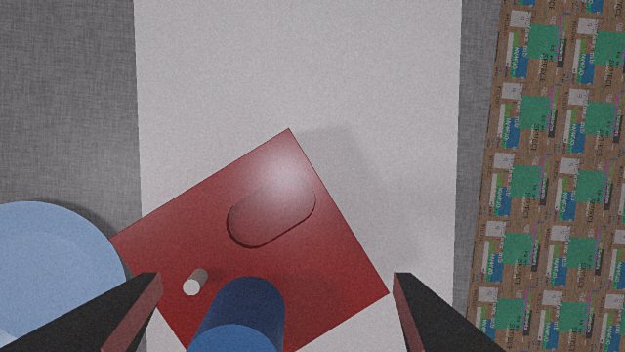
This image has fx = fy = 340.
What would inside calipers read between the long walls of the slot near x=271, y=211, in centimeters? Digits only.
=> 3
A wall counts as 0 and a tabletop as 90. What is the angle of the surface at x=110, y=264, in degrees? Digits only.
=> 70
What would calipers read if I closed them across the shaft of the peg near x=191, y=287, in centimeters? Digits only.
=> 1
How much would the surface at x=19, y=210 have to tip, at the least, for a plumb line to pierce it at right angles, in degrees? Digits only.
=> 20
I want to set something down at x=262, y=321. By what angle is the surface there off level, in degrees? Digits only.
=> 90
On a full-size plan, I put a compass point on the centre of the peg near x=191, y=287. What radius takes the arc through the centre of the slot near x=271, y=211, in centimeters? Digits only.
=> 6
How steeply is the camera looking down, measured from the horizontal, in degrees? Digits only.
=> 85
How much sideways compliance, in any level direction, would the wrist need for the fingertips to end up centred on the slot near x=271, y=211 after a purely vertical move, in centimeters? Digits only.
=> 1
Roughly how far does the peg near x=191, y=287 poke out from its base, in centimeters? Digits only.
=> 2
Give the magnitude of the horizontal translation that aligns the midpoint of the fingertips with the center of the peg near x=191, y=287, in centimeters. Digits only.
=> 7
